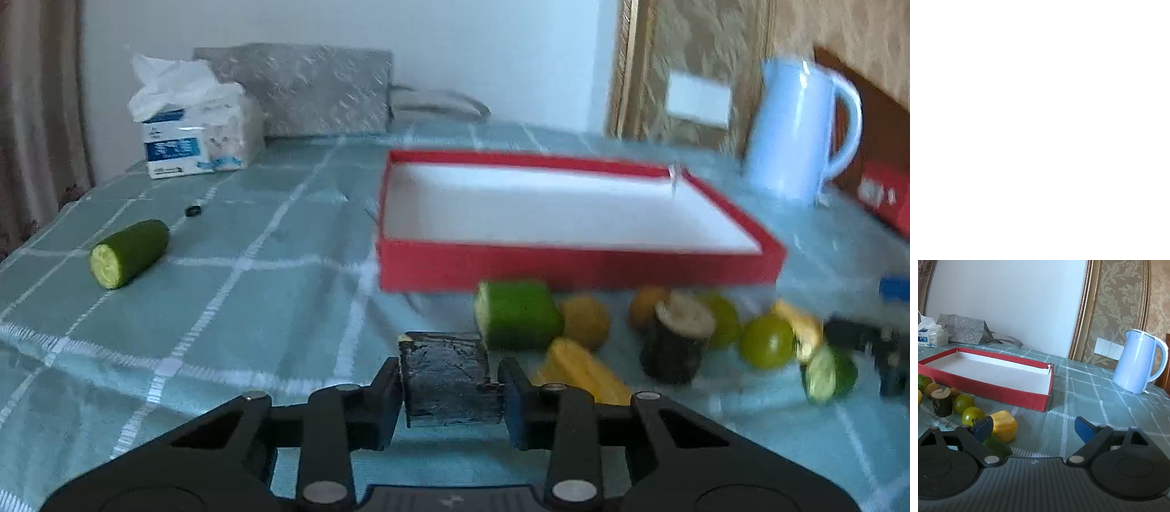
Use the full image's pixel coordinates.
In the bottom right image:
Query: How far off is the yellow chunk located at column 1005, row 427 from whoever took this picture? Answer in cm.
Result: around 16.8 centimeters
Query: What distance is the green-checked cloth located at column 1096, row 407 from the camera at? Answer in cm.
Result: around 31.8 centimeters
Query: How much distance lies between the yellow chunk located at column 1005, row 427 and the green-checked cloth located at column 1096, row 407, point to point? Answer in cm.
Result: around 22.7 centimeters
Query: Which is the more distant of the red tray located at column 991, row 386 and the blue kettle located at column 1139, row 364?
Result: the blue kettle
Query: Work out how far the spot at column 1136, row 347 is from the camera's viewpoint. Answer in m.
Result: around 0.447 meters
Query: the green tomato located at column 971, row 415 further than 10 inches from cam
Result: nope
